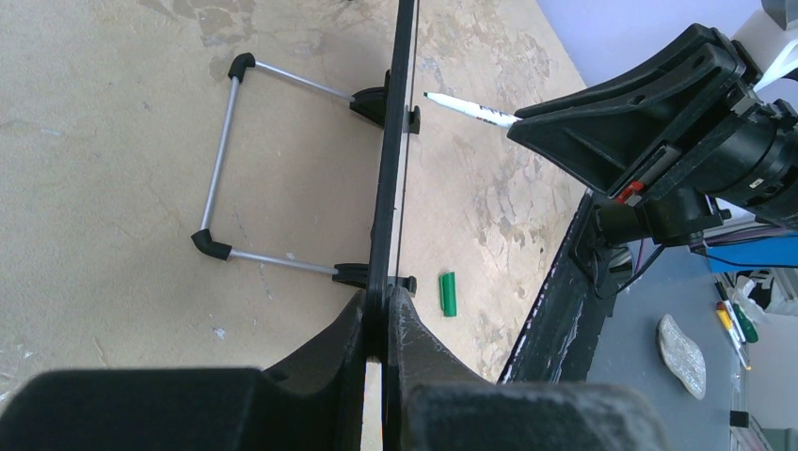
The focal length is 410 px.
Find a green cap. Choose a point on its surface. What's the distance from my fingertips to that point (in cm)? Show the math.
Where the fingertips would meet: at (383, 298), depth: about 14.8 cm
Green cap: at (447, 279), depth: about 38.2 cm
Forward = object depth - fingertip depth = 38.2 - 14.8 = 23.4 cm
Right of the fingertips: about 4.8 cm
Down from the fingertips: about 2.2 cm
Total distance = sqrt(forward^2 + right^2 + down^2) = sqrt(23.4^2 + 4.8^2 + 2.2^2) = 24.0 cm
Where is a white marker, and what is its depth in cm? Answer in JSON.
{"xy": [477, 112], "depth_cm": 28.6}
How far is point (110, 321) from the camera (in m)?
0.223
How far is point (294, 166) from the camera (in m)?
0.318
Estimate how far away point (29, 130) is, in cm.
22.2
